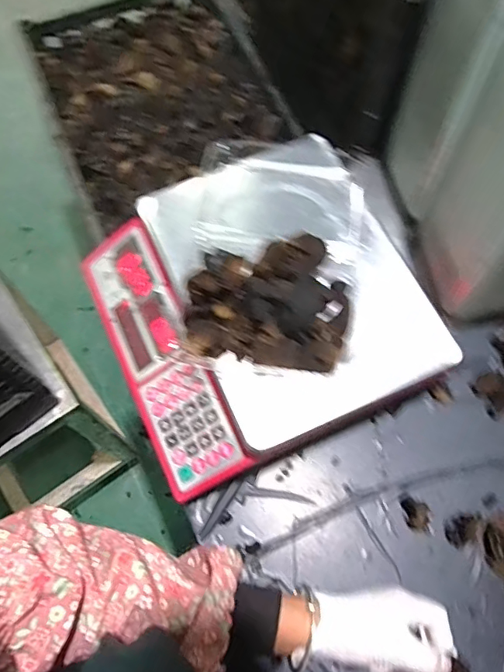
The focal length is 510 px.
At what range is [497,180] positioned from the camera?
0.46 metres

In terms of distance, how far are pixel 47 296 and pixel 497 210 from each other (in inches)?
52.71

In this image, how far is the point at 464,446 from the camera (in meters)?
0.55

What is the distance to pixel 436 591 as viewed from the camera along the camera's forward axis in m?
0.50

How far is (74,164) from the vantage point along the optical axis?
81.4 centimetres

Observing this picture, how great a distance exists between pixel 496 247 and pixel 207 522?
389 millimetres

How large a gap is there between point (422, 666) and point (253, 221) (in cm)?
41.7

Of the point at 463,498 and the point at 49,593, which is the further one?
the point at 463,498

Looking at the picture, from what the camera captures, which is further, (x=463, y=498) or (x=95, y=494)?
(x=95, y=494)

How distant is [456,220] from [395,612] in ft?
1.25

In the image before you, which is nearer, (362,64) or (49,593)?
(49,593)

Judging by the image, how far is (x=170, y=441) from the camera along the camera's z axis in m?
0.51

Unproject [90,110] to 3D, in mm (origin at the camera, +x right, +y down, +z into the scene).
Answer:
(-270, -374, 867)

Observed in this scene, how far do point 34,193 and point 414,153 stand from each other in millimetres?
1333

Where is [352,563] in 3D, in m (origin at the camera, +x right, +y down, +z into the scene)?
(0.101, 0.231, 0.506)

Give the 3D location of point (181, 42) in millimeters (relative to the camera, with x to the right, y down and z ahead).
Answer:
(-125, -518, 928)

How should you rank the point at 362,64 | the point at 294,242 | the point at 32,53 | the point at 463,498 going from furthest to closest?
the point at 32,53, the point at 362,64, the point at 463,498, the point at 294,242

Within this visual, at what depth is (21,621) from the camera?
11.40 inches

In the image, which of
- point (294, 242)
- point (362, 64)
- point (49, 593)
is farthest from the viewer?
point (362, 64)

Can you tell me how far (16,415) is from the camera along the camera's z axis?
28.99 inches

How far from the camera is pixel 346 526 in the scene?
518 millimetres

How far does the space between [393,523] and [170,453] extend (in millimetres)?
242

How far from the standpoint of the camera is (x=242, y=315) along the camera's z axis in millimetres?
467
